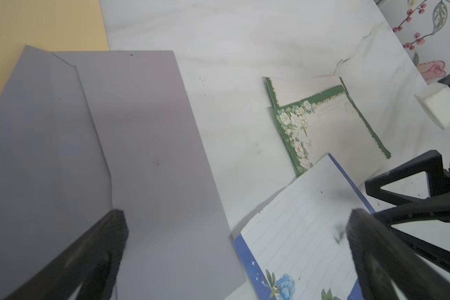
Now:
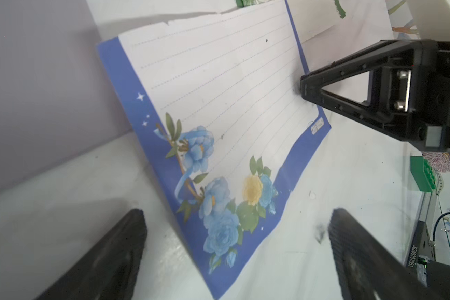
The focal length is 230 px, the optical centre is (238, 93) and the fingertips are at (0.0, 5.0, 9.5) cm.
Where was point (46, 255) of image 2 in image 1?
out of view
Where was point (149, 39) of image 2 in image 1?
[253, 226]
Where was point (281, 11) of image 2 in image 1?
[328, 165]
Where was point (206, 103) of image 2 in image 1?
[286, 257]
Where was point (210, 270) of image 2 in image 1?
out of view
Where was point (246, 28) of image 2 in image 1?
[305, 189]
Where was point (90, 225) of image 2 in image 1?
out of view
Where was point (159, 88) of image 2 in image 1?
[261, 254]
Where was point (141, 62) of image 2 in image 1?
[251, 242]
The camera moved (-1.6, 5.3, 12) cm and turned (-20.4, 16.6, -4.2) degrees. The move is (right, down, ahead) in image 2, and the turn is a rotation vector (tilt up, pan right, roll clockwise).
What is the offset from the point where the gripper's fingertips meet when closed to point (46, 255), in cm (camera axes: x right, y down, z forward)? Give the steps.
Same point in image 1: out of view, so can't triangulate
Depth ~ 7.7 cm
Right of the camera ~ -6.4 cm
Down from the camera ~ 5.1 cm
Offset = (right, down, depth) - fingertips = (-6.4, 5.1, 7.7) - (0.0, 5.0, 9.5) = (-6.4, 0.1, -1.8) cm
Is that point where the fingertips would close? no
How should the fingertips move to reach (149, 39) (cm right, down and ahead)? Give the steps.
Same point in image 1: (253, 226)
Lens distortion: small, but non-square pixels can throw off triangulation
Depth ~ 10.6 cm
Right of the camera ~ -4.1 cm
Down from the camera ~ -2.3 cm
Offset = (right, down, depth) - fingertips = (-4.1, -2.3, 10.6) - (0.0, 5.0, 9.5) = (-4.1, -7.3, 1.1) cm
Is that point where the fingertips would close? no
